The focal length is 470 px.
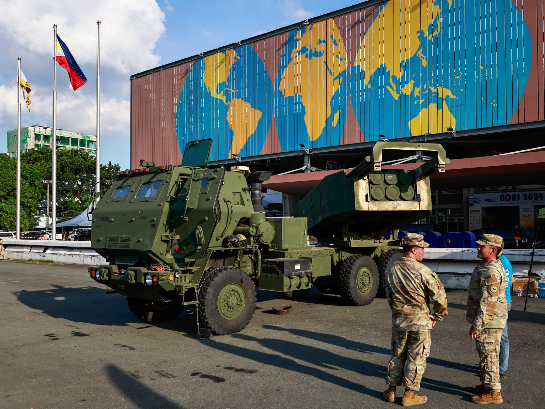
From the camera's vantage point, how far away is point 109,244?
7.90 meters

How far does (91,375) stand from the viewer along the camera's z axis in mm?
5582

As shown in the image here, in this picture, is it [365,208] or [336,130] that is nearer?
[365,208]

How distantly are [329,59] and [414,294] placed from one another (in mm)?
26032

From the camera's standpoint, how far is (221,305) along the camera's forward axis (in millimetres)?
7370

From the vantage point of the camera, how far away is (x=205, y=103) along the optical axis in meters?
34.6

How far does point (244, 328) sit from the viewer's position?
25.1ft

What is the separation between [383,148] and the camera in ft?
29.6

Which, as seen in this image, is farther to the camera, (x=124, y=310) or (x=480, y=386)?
(x=124, y=310)

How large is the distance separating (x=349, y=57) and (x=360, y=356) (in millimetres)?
24225

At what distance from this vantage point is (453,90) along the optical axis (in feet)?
79.6

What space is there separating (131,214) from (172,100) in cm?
3102

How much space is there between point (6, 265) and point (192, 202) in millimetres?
17795

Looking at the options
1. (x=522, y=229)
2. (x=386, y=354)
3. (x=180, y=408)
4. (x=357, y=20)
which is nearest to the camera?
(x=180, y=408)

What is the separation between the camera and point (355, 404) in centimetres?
456

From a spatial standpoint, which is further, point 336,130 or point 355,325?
point 336,130

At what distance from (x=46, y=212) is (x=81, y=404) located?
175ft

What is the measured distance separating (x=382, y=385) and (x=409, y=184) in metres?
5.84

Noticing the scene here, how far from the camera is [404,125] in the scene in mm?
25785

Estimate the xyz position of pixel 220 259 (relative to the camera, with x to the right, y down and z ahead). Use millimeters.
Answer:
(-897, 956, 8074)

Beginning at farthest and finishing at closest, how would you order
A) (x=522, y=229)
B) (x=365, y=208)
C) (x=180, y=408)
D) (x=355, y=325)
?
(x=522, y=229) → (x=365, y=208) → (x=355, y=325) → (x=180, y=408)

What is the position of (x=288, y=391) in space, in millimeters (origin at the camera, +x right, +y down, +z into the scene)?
(168, 1979, 4941)

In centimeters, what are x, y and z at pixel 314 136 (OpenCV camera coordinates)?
(269, -433, 2958)
